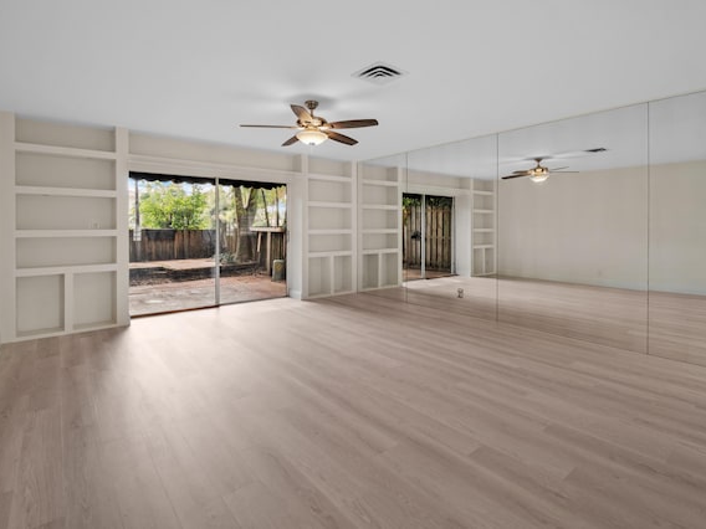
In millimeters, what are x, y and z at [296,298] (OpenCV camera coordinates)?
(-995, 600, 6884)

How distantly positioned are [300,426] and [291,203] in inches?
198

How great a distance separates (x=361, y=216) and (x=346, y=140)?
3.09m

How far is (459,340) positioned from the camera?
4277 mm

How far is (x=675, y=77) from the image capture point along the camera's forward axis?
3387 millimetres

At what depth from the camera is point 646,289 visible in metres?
3.91

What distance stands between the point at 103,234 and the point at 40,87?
1.77 metres

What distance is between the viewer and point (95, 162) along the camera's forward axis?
490 centimetres

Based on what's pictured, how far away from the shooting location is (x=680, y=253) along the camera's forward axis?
366 cm

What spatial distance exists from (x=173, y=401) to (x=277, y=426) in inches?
34.0

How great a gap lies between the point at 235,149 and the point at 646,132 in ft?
17.2

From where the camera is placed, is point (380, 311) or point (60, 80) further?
point (380, 311)

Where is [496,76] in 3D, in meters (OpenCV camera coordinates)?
(1.25, -1.64, 3.42)

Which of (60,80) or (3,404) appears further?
(60,80)

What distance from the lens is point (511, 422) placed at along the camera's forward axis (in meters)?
2.43

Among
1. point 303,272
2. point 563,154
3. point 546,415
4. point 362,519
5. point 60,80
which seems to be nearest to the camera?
point 362,519

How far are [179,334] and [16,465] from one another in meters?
2.55

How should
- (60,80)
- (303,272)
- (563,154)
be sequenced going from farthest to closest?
1. (303,272)
2. (563,154)
3. (60,80)

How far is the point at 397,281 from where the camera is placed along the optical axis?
753 cm

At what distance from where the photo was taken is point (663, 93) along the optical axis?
3.71 meters

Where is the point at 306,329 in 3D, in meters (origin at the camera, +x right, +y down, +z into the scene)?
(-0.57, 0.79, 4.76)

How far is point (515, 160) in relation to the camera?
4943mm

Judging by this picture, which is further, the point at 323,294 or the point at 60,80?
the point at 323,294
